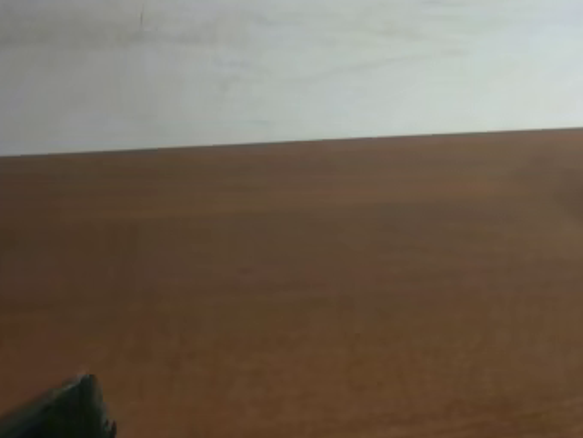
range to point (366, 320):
37 cm.
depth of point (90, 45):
59 cm.
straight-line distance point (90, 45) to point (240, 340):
38 cm.
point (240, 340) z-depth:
37 cm.
